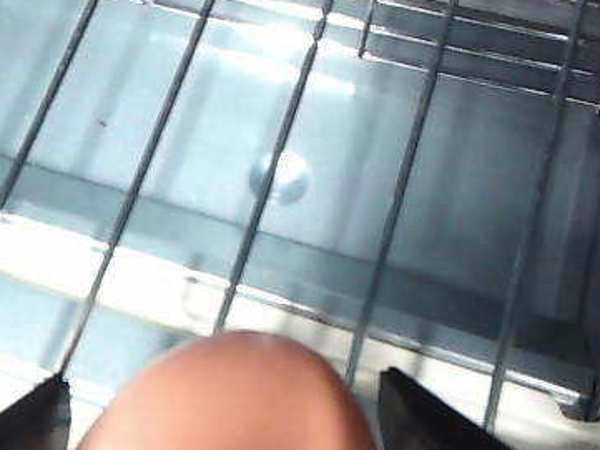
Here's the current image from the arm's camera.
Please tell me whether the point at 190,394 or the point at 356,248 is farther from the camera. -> the point at 356,248
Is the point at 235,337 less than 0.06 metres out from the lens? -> no
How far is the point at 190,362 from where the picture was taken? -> 0.100 metres
